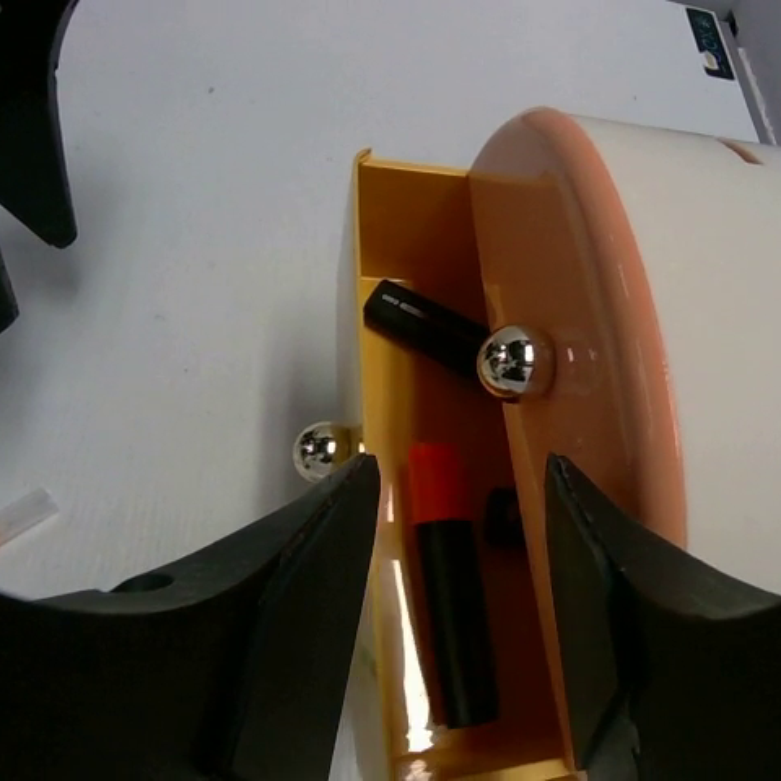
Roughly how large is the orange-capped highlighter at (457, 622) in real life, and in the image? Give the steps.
Actual size: about 9.9 cm
Edges: (431, 444), (472, 724)
Size in pixels = sqrt((472 - 431)^2 + (724 - 444)^2) = 283 px
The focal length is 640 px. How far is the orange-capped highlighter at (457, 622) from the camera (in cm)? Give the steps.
Distance = focal length * actual size / size in pixels = 640 * 9.9 / 283 = 22.4 cm
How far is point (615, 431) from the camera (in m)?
0.148
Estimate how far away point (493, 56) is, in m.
0.568
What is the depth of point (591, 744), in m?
0.084
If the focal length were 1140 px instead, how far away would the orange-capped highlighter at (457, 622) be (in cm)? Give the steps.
Distance = focal length * actual size / size in pixels = 1140 * 9.9 / 283 = 39.9 cm
